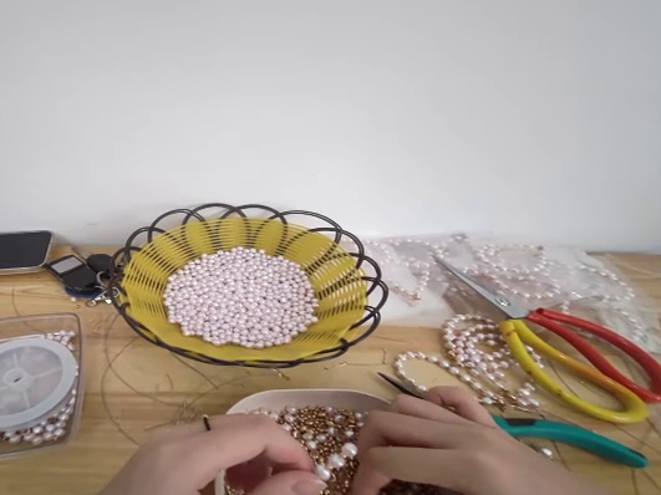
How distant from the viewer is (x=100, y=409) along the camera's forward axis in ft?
0.770

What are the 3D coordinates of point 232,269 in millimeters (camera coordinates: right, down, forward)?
(-89, 27, 356)

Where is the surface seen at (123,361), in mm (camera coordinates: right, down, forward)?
(-156, 120, 269)

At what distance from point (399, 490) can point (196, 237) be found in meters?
0.281

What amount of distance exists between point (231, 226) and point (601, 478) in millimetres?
343

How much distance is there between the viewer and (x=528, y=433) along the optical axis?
304 mm

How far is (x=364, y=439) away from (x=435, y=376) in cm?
11.1

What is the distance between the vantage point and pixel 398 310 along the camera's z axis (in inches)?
15.28

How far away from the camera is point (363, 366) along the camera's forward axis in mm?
323

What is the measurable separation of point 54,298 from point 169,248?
0.125 m

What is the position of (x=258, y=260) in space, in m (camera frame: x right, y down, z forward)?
(-0.068, 0.017, 0.372)

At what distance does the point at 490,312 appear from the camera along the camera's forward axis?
0.409 m

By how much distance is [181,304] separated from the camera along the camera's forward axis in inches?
11.95

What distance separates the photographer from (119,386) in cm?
25.2

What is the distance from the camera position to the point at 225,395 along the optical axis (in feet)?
0.888

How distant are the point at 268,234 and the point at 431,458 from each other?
9.96 inches

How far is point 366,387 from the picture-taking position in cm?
30.9
